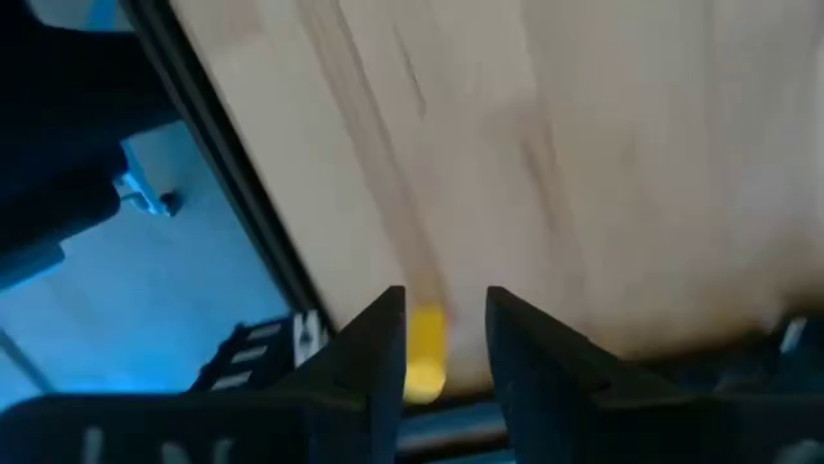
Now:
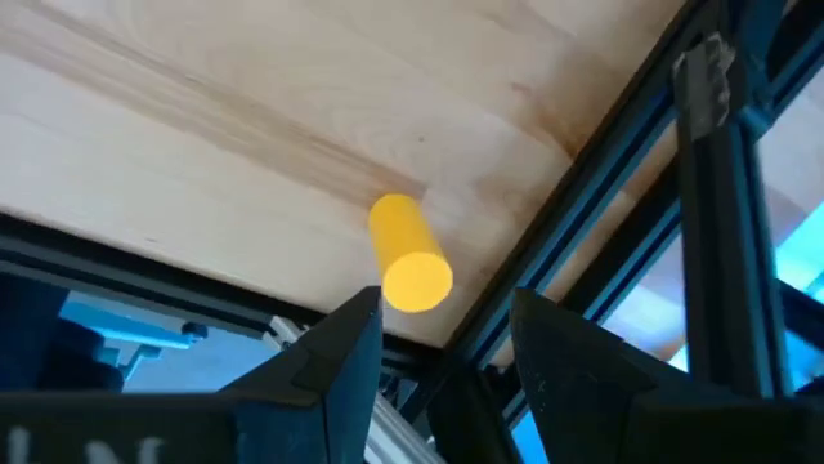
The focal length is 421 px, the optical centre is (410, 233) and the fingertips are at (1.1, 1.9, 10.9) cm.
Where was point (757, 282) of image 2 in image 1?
out of view
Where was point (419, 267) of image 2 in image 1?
[429, 371]
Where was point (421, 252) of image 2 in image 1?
[434, 360]
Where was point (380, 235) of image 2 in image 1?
[417, 329]
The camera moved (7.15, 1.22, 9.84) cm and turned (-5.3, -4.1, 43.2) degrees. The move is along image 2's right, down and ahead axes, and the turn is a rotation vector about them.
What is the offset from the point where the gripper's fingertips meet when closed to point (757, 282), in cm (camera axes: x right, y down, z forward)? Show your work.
In image 1: out of view, so can't triangulate
Depth by eye ≈ 13.7 cm
Right of the camera ≈ 11.5 cm
Down from the camera ≈ 1.6 cm
Offset = (right, down, depth) - fingertips = (11.5, 1.6, 13.7) - (1.1, 1.9, 10.9) = (10.4, -0.3, 2.8) cm
Would the fingertips close on that exact spot? no
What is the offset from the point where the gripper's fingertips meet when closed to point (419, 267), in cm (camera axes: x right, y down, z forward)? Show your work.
In image 1: (429, 371)
Lens distortion: small
Corrected for the turn = (429, 371) rotated by (5.3, 4.1, -43.2) degrees = (531, 274)
Disparity in x = 531 - 419 = 112 px
Pixels from centre = 531 - 410 = 121 px
Depth = (focal length × move right - pixels from centre × move ahead) / disparity = (421 × 7.15 - 121 × 9.84) / 112 = (3010.15 - 1190.64) / 112 = 1819.51 / 112 = 16.2 cm
Right of the camera = (x - centre x) × depth / focal length = (419 - 410) × 16.2 / 421 = 0.3 cm
Down from the camera = (y - centre y) × depth / focal length = (267 - 233) × 16.2 / 421 = 1.3 cm
Offset = (right, down, depth) - fingertips = (0.3, 1.3, 16.2) - (1.1, 1.9, 10.9) = (-0.8, -0.6, 5.3) cm
Would the fingertips close on that exact spot? no
